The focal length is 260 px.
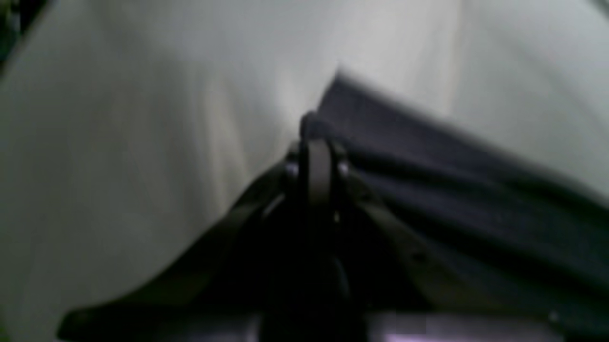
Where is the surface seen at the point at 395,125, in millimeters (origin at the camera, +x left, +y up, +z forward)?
(-65, 36, 196)

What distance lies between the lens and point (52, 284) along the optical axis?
15.2 cm

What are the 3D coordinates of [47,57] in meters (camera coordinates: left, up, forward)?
(0.190, 0.084, 0.183)

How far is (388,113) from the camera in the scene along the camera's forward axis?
0.200 metres

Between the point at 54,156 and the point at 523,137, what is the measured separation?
0.355 metres

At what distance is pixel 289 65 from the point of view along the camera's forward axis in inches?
8.28

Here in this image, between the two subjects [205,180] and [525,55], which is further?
[525,55]

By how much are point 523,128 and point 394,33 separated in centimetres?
13.9

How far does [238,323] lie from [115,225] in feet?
0.556

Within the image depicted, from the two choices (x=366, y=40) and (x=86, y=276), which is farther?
(x=366, y=40)

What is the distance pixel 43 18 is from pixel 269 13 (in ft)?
0.559

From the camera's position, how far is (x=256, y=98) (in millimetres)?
199

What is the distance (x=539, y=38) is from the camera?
25.5 centimetres

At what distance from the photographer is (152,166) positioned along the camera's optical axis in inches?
6.97

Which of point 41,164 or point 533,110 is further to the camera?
point 533,110

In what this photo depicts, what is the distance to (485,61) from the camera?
0.782 ft

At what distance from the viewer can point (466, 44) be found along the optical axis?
242mm
